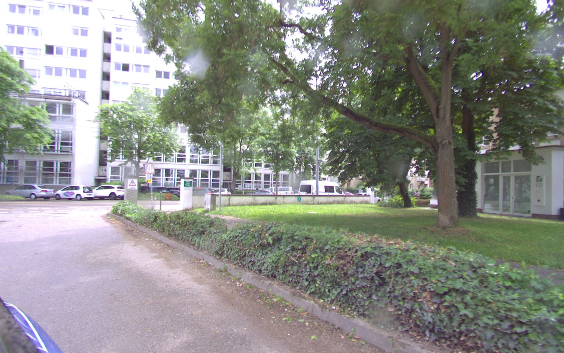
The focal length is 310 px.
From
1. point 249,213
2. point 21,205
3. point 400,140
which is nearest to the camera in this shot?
point 400,140

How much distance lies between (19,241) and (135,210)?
435cm

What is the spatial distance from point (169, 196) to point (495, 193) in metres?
30.9

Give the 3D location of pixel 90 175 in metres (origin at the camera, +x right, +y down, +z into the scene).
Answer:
(-26.48, -0.16, 41.81)

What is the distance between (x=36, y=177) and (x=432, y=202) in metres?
43.9

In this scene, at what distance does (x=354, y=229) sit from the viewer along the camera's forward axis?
8816 millimetres

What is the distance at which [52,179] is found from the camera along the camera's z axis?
1428 inches

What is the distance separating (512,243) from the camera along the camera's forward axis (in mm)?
7554

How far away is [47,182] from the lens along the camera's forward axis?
36962mm

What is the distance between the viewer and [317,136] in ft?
56.1

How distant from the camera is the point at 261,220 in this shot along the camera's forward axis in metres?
12.1

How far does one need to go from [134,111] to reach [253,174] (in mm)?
24631

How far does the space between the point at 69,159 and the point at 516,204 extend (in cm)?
4377

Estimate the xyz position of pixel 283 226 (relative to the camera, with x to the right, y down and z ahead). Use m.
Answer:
(0.04, 1.63, 10.26)

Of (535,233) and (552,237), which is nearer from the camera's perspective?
(552,237)

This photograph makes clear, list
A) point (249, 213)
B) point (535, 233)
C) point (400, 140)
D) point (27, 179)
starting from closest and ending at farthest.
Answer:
1. point (535, 233)
2. point (400, 140)
3. point (249, 213)
4. point (27, 179)

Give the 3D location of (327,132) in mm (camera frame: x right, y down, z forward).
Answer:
(2587, -2428, 17422)

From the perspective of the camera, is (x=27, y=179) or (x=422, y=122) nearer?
(x=422, y=122)

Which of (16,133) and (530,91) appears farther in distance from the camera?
(16,133)

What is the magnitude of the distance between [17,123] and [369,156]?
3713cm

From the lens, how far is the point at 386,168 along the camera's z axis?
12821 millimetres

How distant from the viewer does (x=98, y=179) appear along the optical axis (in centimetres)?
4315

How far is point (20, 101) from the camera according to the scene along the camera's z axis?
117 feet
